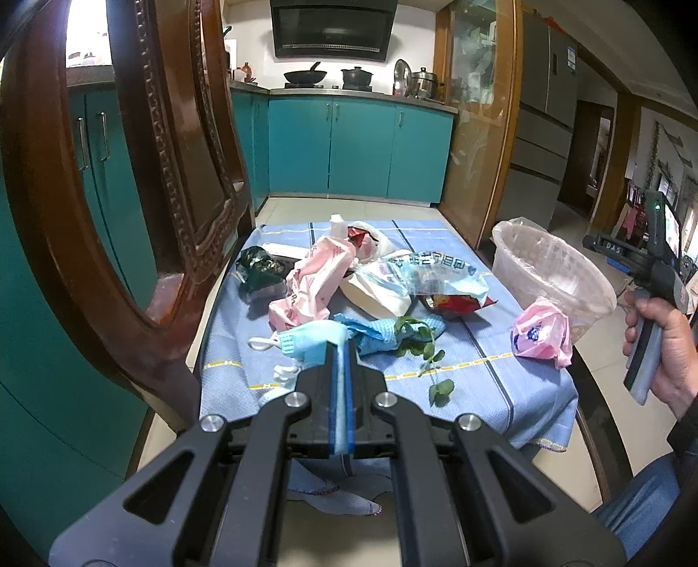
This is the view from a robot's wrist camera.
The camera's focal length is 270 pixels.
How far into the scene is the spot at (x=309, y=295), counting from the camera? 0.26m
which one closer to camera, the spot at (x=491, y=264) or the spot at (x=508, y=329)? The spot at (x=508, y=329)
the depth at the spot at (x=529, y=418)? 0.20m
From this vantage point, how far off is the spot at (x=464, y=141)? 1.44m
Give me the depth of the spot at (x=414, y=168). 1.73m
